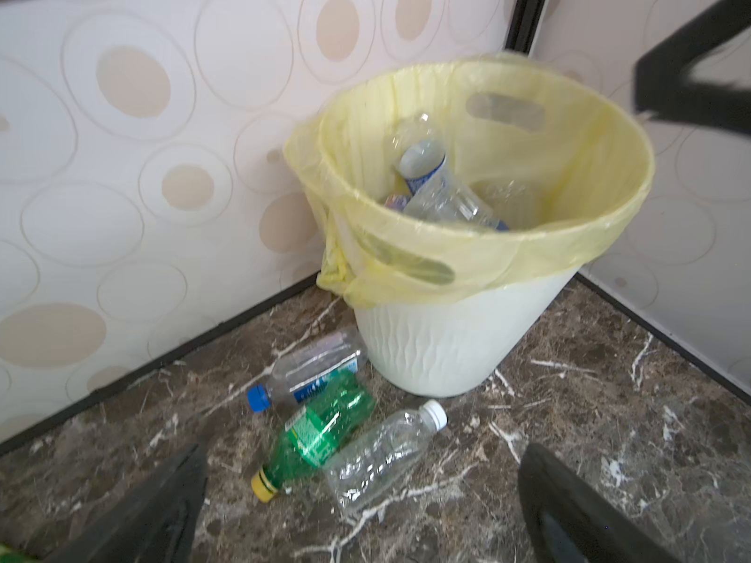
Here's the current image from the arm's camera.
Which direction, right or left as seen in the image, should the green bottle seen at (317,429) be nudged to get it farther from the white cap seen at (430,409)?
Answer:
left
Suppose the white cap seen at (430,409) leans over sideways onto the green bottle seen at (317,429). Which side of the white cap seen at (430,409) should be propped, left or right, camera's view?
Answer:
left
